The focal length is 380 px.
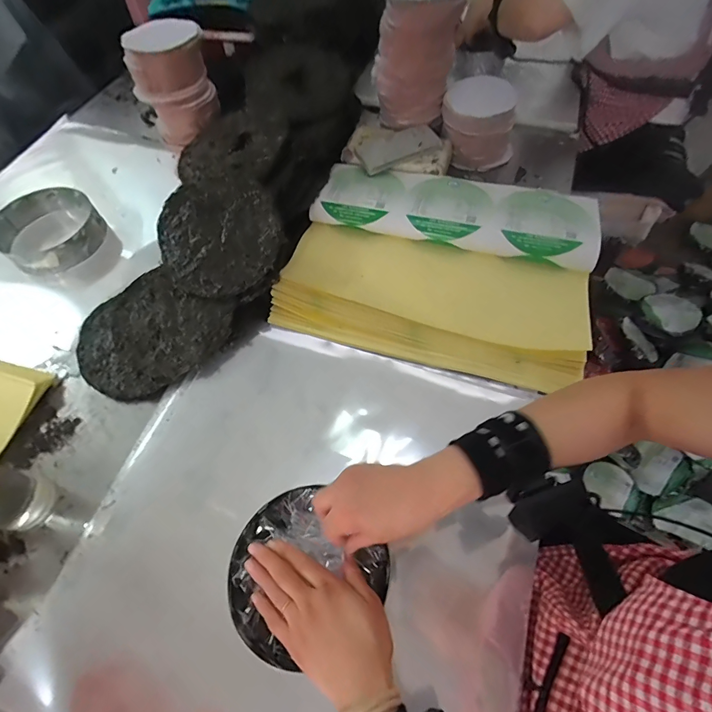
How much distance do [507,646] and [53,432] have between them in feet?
2.294

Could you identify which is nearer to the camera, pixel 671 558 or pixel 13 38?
pixel 671 558

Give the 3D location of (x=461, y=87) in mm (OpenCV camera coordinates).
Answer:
(220, -558, 795)

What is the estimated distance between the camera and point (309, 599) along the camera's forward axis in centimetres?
37.6

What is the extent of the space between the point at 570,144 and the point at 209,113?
791mm

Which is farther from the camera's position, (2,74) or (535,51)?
(2,74)

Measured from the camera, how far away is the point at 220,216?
617 millimetres

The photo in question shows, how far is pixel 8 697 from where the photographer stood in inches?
15.93

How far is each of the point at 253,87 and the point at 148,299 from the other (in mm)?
476

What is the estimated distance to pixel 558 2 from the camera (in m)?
0.581

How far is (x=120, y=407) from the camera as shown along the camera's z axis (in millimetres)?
585

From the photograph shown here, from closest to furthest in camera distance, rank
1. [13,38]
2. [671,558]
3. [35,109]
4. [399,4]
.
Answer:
[671,558] < [399,4] < [13,38] < [35,109]

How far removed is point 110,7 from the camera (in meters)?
1.463

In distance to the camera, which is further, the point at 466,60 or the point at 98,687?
the point at 466,60

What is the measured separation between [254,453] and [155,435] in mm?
144

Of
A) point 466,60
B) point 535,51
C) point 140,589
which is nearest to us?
point 140,589

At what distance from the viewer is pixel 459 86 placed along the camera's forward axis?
2.615 ft

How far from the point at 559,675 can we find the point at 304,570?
270 mm

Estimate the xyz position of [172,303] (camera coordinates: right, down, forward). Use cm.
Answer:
(-29.3, -8.5, 61.4)

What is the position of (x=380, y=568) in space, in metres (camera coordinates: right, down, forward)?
(0.026, 0.227, 0.409)

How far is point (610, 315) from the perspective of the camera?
1262mm

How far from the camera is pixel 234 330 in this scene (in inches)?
23.77

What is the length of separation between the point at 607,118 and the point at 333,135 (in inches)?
23.10
